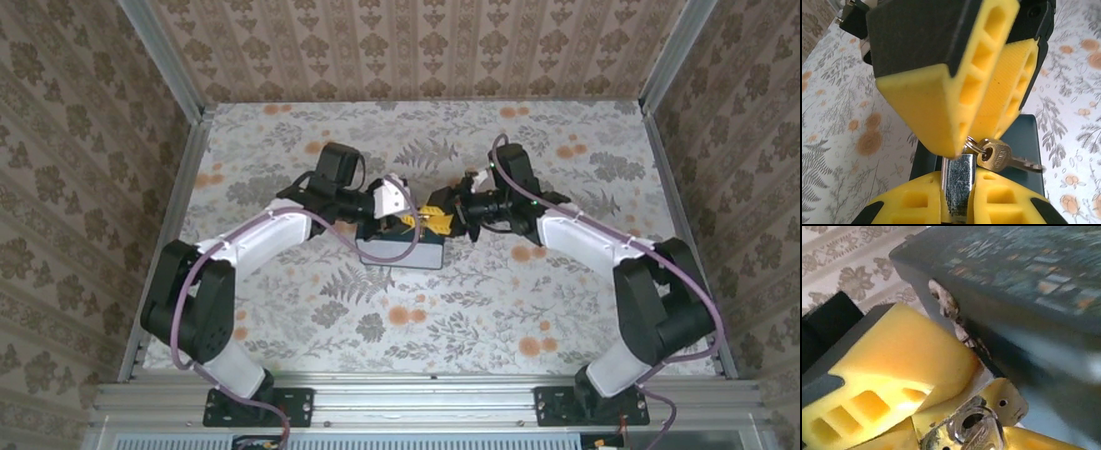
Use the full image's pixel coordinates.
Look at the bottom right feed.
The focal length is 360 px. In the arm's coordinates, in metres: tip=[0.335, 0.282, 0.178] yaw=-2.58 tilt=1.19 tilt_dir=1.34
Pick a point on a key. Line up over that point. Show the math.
Key: pixel (979, 441)
Spot straight below the gripper: (958, 444)
Offset right in the image ≈ 0.002 m
Offset up in the image ≈ 0.005 m
Image right, in the arm's axes = (cos(yaw), sin(yaw)) = (cos(-2.58), sin(-2.58)) = (-0.846, -0.533)
Image up, in the arm's axes = (-sin(yaw), cos(yaw)) = (0.533, -0.846)
Move = offset right × image right + offset up × image up = 0.002 × (-0.846, -0.533) + 0.005 × (0.533, -0.846) = (0.001, -0.005) m
New position = tip + move = (0.335, 0.282) + (0.001, -0.005) = (0.336, 0.277) m
Length of the move = √(0.001² + (-0.005)²) = 0.005 m
Lined up to begin with (within 0.02 m)? 0.005 < 0.02, so yes
